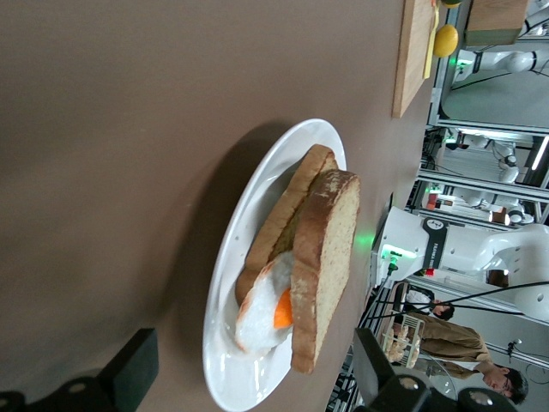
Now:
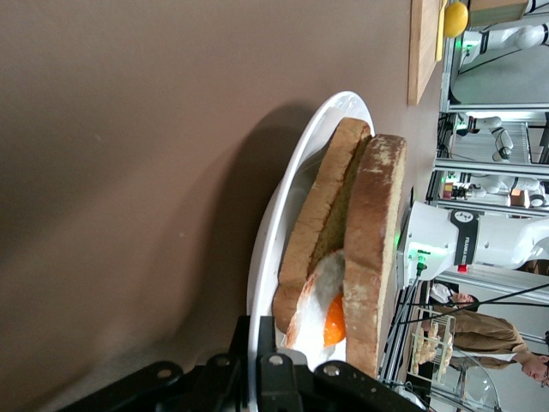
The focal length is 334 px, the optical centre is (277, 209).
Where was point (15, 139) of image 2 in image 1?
[96, 128]
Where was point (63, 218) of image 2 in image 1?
[115, 182]
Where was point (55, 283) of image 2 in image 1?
[106, 225]
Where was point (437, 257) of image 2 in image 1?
[408, 259]
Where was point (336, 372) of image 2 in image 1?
on the gripper
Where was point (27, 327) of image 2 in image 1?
[88, 251]
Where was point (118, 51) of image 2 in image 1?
[160, 71]
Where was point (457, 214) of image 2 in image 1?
[429, 221]
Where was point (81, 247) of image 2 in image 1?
[123, 203]
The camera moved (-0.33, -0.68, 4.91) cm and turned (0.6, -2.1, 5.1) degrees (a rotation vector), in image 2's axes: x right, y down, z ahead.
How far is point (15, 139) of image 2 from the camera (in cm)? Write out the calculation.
Same point in image 1: (96, 128)
Lens distortion: small
Without the rotation = (96, 128) rotated by (-0.6, 2.1, -5.1) degrees = (106, 149)
Parallax in x = 106 - 15 = 91 px
Pixels from centre = 106 - 277 = -171 px
Depth = (focal length * move right - pixels from centre * move ahead) / parallax = (334 * (-0.33) - (-171) * 4.91) / 91 = (-110.22 - (-839.61)) / 91 = 729.39 / 91 = 8.0 cm
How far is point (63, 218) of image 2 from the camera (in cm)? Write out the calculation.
Same point in image 1: (115, 182)
Lens distortion: small
Without the rotation = (115, 182) rotated by (-0.6, 2.1, -5.1) degrees = (128, 200)
Parallax in x = 128 - 63 = 65 px
Pixels from centre = 128 - 277 = -149 px
Depth = (focal length * move right - pixels from centre * move ahead) / parallax = (334 * (-0.33) - (-149) * 4.91) / 65 = (-110.22 - (-731.59)) / 65 = 621.37 / 65 = 9.6 cm
